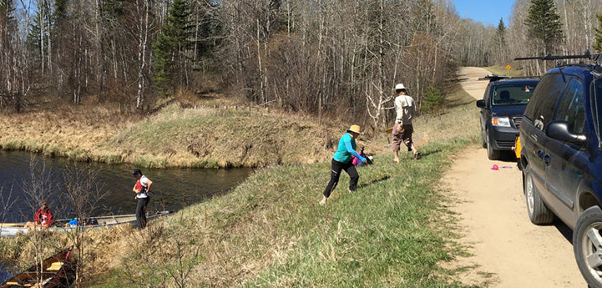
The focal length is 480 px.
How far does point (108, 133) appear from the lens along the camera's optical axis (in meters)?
33.0

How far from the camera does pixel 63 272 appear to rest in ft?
39.1

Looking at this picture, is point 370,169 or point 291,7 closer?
point 370,169

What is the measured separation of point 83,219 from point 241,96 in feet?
93.9

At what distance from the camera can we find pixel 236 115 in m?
30.9

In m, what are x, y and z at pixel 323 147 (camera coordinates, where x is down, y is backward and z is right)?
(0.18, -28.17, 1.32)

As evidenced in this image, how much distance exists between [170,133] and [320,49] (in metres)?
12.3

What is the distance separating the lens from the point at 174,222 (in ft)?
48.8

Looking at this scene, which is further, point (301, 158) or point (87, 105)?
point (87, 105)

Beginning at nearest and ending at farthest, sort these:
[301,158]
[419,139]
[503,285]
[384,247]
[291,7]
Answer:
1. [503,285]
2. [384,247]
3. [419,139]
4. [301,158]
5. [291,7]

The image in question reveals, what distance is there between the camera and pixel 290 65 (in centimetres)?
3481

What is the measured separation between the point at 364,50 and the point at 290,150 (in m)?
12.8

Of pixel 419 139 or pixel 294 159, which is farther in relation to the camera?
pixel 294 159

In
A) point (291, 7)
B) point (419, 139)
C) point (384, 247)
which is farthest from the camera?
point (291, 7)

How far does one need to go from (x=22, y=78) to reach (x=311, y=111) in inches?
1111

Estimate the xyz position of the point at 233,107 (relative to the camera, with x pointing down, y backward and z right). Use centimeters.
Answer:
(-268, -3468, -491)

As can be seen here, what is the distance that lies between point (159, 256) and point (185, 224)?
1.49 m

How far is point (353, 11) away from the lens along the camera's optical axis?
3544 centimetres

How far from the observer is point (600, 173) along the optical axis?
12.4 feet

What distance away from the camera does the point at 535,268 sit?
16.0 ft

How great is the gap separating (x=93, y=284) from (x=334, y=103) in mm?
24878

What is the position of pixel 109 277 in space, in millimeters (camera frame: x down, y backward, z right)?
(3451, -12561, -4954)

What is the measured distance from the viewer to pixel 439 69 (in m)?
45.1
